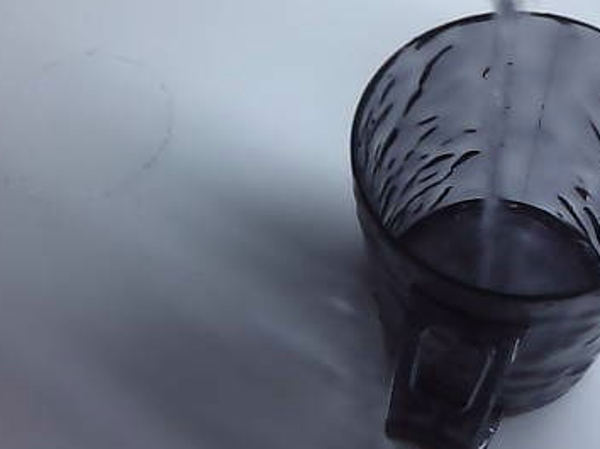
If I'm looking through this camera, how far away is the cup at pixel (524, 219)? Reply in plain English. Depth: 25.0 cm.
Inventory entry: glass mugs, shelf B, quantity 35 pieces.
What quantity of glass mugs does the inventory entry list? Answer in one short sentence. The entry lists 35 pieces.
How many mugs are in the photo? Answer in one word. One
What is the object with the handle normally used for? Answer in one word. Drinking
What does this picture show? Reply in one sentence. A dark, see-through mug with a textured surface stands on a pale surface, casting a soft shadow to the left.
